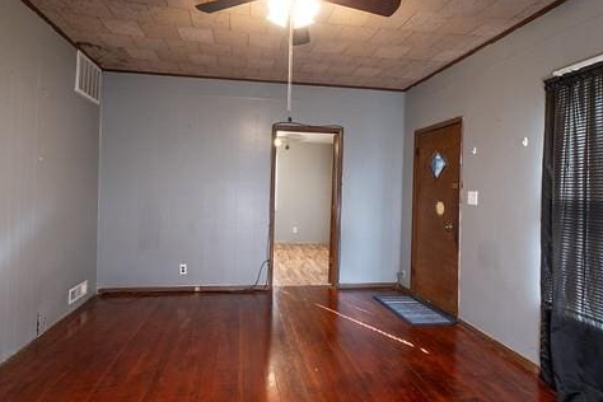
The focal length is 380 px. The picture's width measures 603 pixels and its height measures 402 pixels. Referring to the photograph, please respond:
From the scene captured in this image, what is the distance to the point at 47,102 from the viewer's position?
3.07 metres

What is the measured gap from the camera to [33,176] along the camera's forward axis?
2.91 meters

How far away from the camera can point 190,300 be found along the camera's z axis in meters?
4.21

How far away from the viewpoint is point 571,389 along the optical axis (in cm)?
234

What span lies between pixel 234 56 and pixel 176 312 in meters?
2.61

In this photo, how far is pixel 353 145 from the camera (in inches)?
191

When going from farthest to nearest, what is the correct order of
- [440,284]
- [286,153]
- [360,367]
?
[286,153] > [440,284] > [360,367]

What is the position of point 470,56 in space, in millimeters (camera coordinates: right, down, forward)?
(1587, -1362, 3573)

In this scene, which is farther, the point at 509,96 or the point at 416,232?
the point at 416,232

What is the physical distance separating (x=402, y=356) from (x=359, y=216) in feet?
7.17

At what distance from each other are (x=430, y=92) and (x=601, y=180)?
240cm

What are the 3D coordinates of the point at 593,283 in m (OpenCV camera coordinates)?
(1.67, 0.47, 2.22)

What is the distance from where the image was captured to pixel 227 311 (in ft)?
12.8

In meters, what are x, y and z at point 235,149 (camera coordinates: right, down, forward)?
(-0.80, -0.63, 4.60)

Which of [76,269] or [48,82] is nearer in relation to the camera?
[48,82]

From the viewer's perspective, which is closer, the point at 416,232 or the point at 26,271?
the point at 26,271

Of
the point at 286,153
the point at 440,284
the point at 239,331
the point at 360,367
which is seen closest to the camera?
the point at 360,367

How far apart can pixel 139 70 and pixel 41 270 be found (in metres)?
2.38

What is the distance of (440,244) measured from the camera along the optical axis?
13.3ft

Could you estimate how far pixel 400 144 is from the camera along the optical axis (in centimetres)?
496

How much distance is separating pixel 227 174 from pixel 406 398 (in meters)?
3.10

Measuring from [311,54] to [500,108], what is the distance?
1756 mm

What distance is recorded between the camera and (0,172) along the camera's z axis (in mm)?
2485
